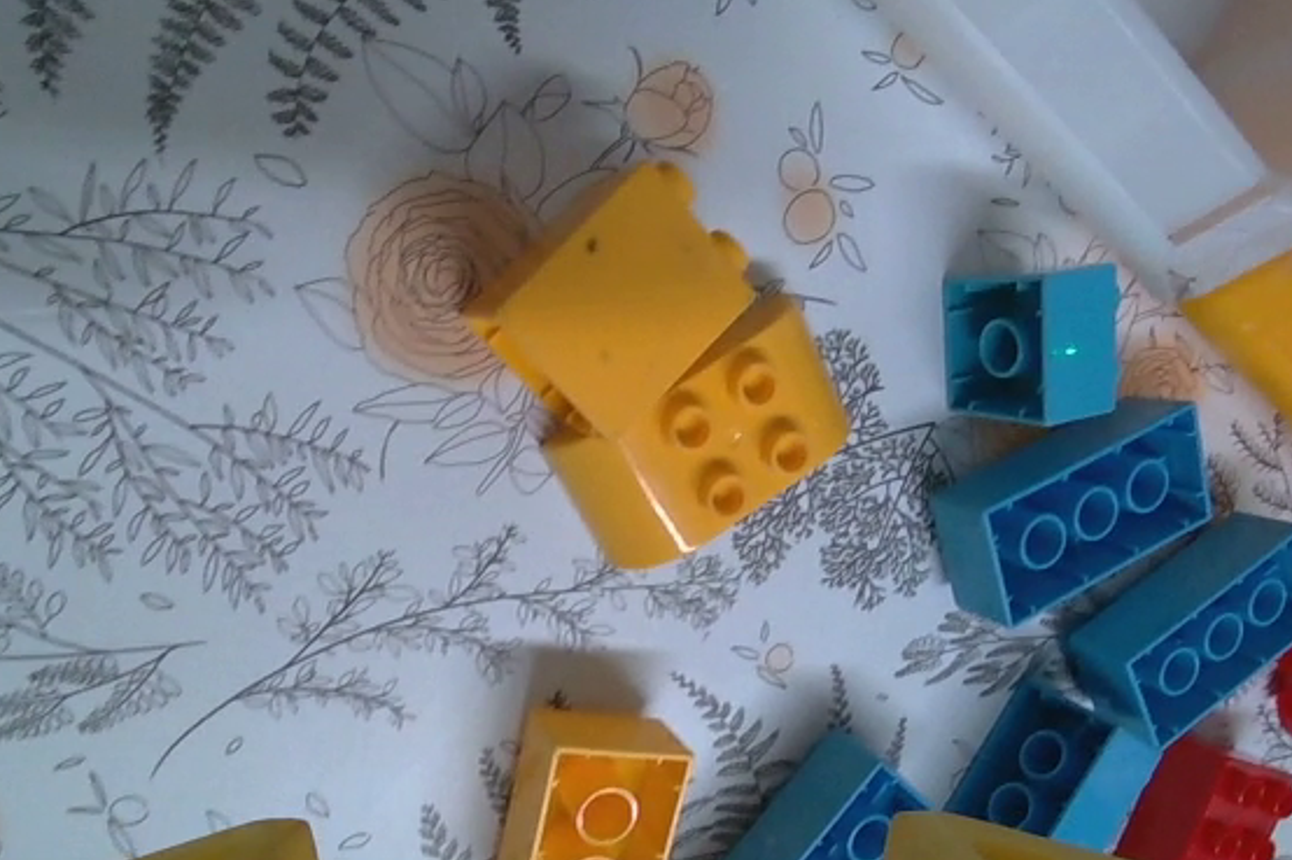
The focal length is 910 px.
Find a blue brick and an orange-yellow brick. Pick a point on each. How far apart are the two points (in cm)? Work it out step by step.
Blue brick: at (1050, 520), depth ≈ 21.1 cm
Orange-yellow brick: at (598, 779), depth ≈ 18.9 cm
Difference across the image ≈ 11.9 cm
Depth difference = 21.1 − 18.9 = 2.2 cm
Distance = √(difference across the image² + depth difference²) = √(11.9² + 2.2²) = 12.1 cm
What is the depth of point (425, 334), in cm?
17.9
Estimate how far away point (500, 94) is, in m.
0.174
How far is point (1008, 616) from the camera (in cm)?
20.9
